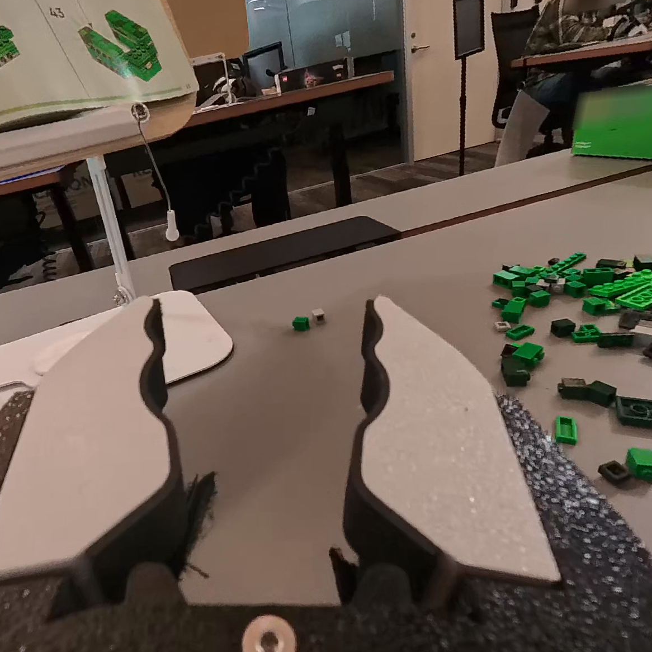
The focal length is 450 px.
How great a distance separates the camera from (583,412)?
240 millimetres

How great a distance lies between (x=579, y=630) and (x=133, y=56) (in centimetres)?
38.0

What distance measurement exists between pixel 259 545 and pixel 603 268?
307mm

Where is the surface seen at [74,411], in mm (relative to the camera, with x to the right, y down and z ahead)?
(-48, 16, 79)

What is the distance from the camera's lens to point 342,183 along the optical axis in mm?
2134

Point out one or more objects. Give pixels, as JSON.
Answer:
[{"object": "white wire stand", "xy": [197, 337]}]

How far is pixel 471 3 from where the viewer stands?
2705 mm

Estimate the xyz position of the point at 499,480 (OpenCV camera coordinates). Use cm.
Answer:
(2.7, 2.5, 7.7)

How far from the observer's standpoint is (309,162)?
4.234m

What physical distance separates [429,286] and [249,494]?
242 millimetres

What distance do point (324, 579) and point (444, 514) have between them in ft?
0.406

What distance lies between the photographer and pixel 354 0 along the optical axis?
3.645 metres

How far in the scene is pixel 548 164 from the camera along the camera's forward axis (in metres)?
0.678

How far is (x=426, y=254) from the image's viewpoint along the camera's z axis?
0.449m

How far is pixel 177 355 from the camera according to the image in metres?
0.325
